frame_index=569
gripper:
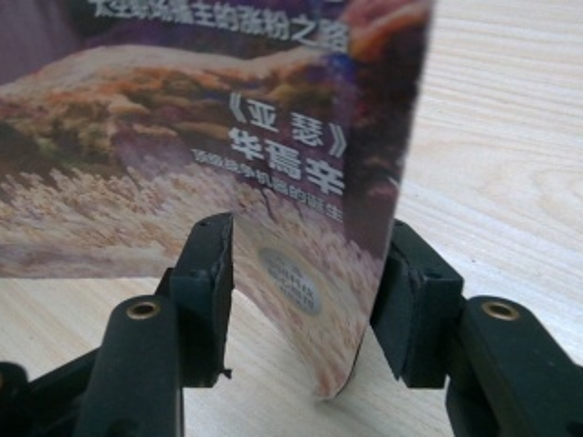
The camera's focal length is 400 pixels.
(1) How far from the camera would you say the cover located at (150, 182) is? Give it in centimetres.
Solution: The distance from the camera to the cover located at (150, 182) is 9.7 centimeters.
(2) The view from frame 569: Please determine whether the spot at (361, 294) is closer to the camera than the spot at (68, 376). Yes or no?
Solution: no
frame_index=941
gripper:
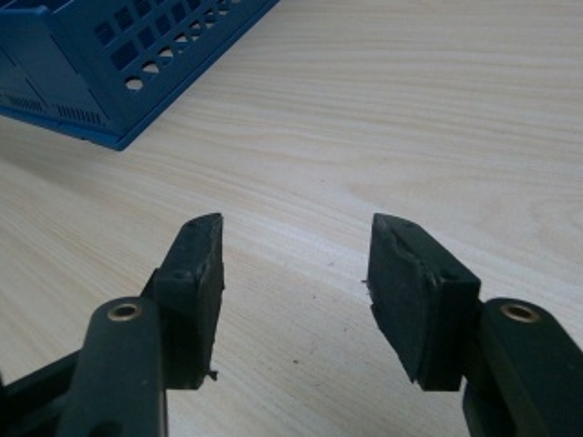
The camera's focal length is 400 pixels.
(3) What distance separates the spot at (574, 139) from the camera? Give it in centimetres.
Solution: The camera is separated from the spot at (574, 139) by 18.9 centimeters.
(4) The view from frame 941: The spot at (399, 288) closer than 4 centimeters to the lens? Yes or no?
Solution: no
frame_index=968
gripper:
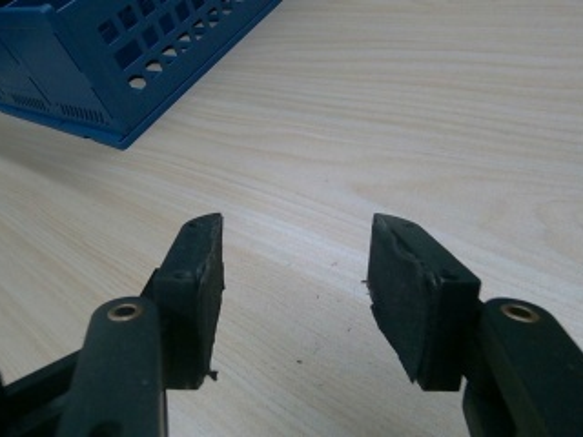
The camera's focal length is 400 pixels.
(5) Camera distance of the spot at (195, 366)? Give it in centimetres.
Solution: From the viewpoint of this photo, the spot at (195, 366) is 7.4 centimeters away.
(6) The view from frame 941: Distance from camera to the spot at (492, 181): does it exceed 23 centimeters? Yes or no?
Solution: no
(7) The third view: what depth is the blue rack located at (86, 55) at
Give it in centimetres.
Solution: Relative to the camera, the blue rack located at (86, 55) sits at a depth of 23.8 centimeters.
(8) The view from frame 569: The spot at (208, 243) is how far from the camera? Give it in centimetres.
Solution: The distance from the camera to the spot at (208, 243) comes out to 7.9 centimeters.
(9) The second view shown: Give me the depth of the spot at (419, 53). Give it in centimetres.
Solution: The spot at (419, 53) is at a depth of 26.0 centimeters.
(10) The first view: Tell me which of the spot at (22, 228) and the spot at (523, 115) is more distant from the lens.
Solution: Of the spot at (22, 228) and the spot at (523, 115), the camera is farther from the spot at (523, 115).
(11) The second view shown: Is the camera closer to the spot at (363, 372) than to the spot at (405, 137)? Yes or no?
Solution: yes
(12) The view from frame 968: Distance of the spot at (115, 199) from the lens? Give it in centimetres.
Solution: The spot at (115, 199) sits 23.8 centimeters from the camera.
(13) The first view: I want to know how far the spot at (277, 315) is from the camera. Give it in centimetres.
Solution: The estimated depth of the spot at (277, 315) from the camera is 13.5 centimeters.
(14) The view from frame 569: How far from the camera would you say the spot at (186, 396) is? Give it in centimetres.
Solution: The spot at (186, 396) has a depth from the camera of 13.1 centimeters.
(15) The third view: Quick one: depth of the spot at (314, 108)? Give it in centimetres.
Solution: The depth of the spot at (314, 108) is 25.0 centimeters.
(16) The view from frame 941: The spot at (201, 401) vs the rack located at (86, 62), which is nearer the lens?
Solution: In the depth comparison of the spot at (201, 401) and the rack located at (86, 62), the closer one is the spot at (201, 401).
